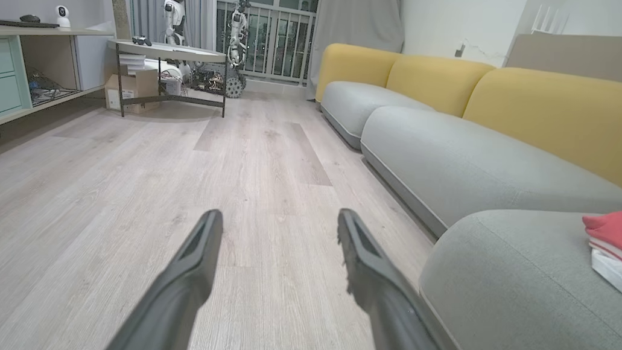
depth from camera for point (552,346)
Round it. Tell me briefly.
The camera is 0.4 m from point (552,346).

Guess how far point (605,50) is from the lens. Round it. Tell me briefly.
Somewhere near 1.4 m.

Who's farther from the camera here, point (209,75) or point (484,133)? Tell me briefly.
Point (209,75) lies farther out.

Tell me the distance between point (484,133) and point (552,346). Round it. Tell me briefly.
I get 1.1 m.

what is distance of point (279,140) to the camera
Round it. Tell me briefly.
It's 2.0 m away.

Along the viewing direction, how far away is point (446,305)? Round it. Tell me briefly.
I'd say 0.6 m.

